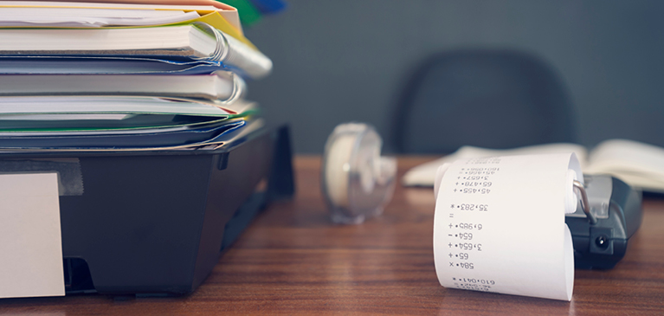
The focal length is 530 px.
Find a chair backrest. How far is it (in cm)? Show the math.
Location: (481, 103)
Edge pixels: (396, 108), (568, 98)
Size in the image = √((568 − 396)² + (108 − 98)²) = 172 px
True size ≈ 43.0 cm
Distance = focal length × true size / size in the image = 530 × 43.0 / 172 = 132.5 cm
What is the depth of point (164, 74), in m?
0.394
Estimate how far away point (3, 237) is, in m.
0.381
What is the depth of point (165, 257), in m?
0.384
